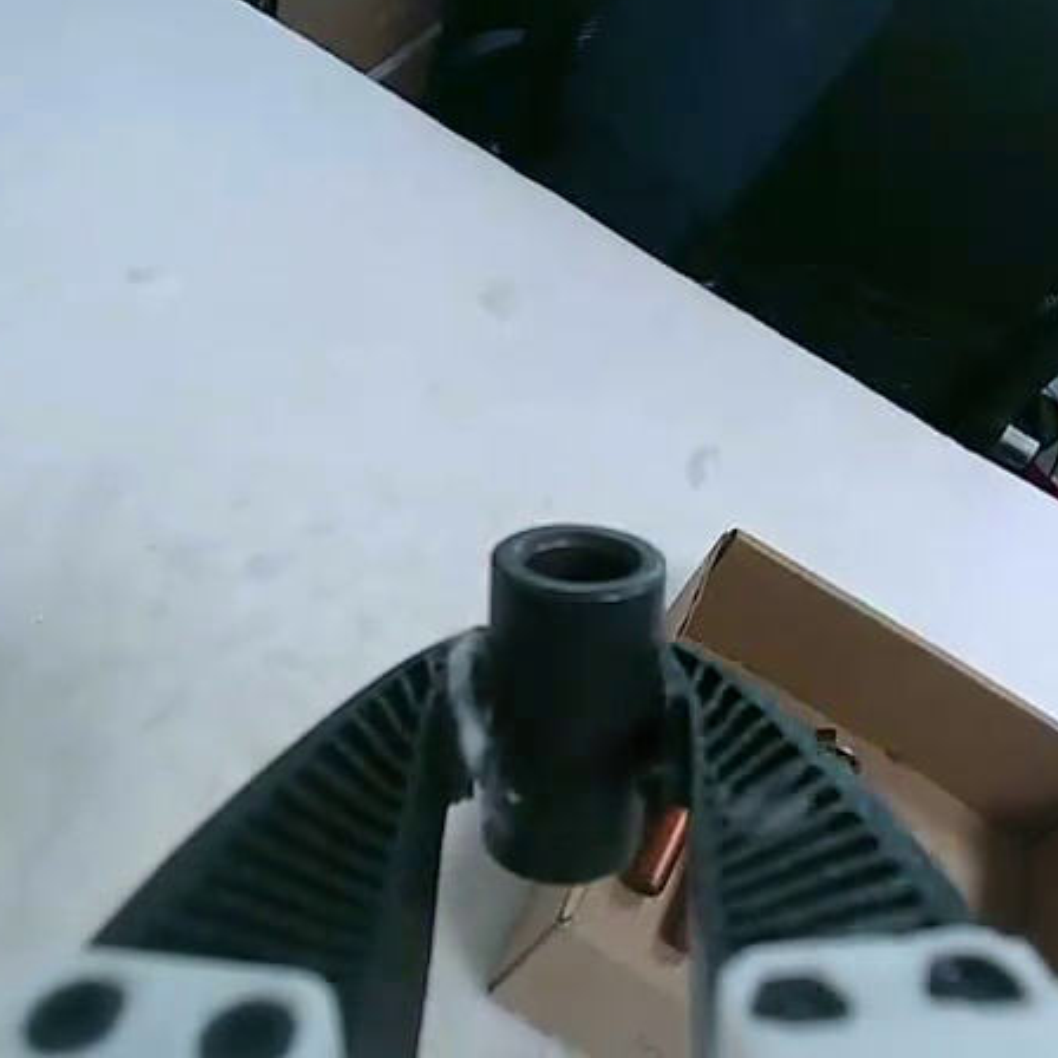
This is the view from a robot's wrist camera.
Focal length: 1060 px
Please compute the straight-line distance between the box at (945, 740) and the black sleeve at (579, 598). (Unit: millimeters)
288 millimeters
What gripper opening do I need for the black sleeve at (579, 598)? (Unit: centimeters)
2.4 centimeters
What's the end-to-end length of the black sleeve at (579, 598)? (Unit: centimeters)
4.3 centimeters
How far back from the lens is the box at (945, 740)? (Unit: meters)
0.366 meters
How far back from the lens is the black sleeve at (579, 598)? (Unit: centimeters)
11.4 centimeters
